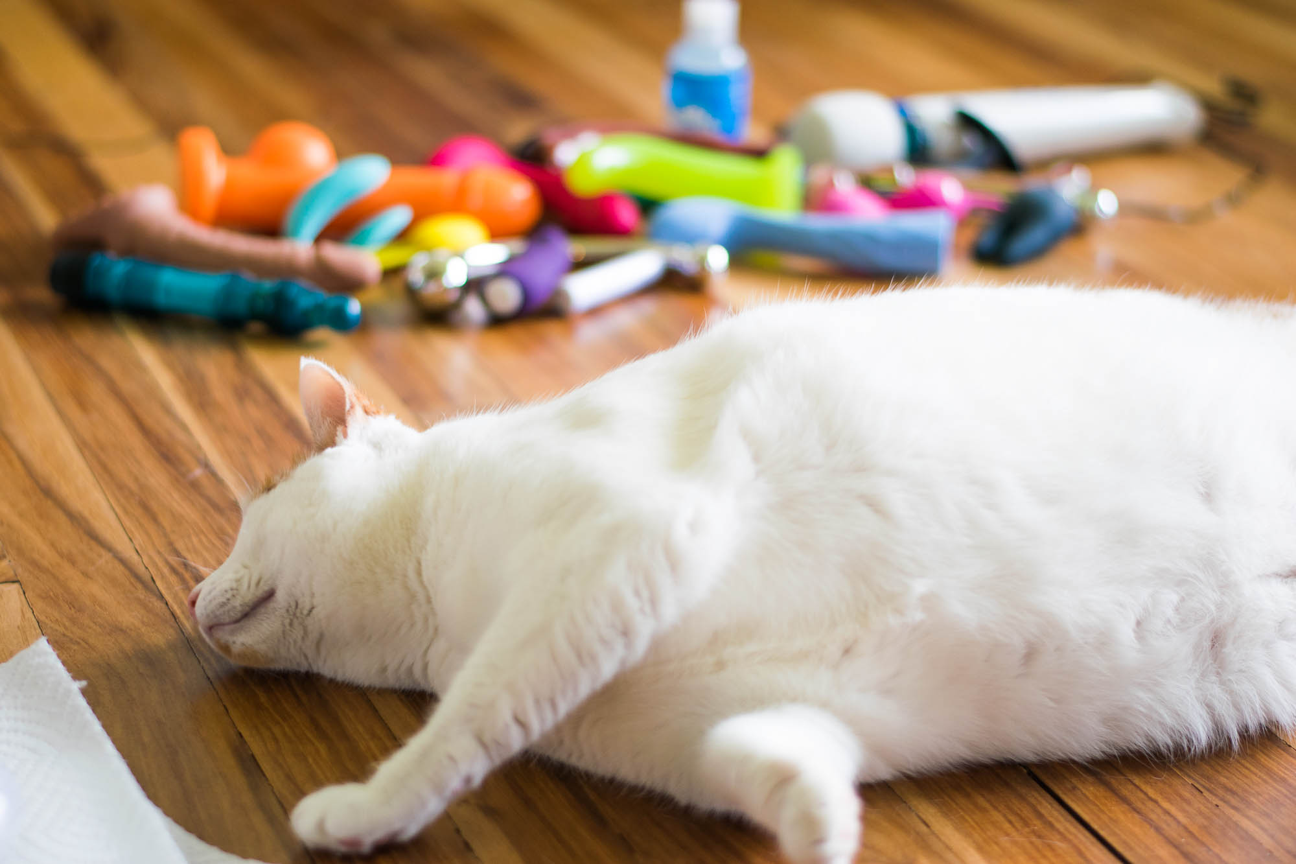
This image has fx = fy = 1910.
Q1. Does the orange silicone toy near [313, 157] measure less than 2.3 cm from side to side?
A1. no

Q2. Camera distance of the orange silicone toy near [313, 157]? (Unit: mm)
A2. Somewhere near 1108 mm.

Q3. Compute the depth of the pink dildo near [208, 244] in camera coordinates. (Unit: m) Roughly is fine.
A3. It's 1.01 m away.

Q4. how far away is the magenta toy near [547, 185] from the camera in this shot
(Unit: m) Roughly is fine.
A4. The magenta toy near [547, 185] sits about 1.11 m away.

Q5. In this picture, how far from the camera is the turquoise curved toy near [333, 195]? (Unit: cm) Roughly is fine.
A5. About 106 cm.

